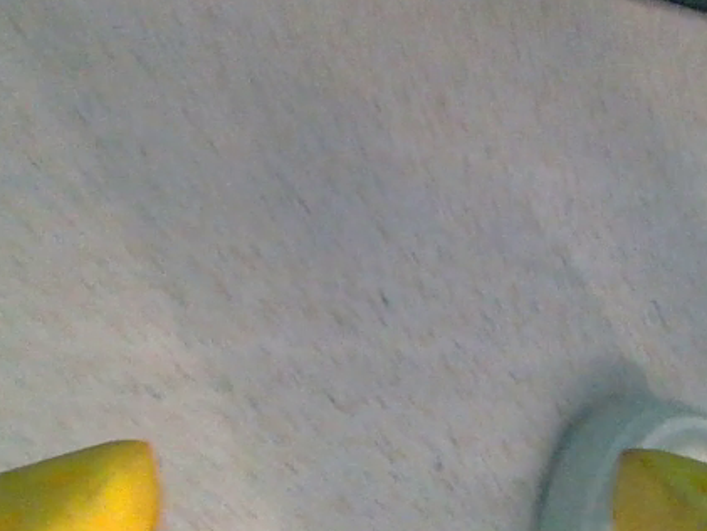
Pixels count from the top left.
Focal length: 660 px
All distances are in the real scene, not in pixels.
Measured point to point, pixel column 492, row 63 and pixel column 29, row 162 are 11in apart.
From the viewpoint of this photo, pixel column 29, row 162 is 12in away.
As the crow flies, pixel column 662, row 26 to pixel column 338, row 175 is 12in.
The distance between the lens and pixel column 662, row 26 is 19in.
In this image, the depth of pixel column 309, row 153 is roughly 14in.
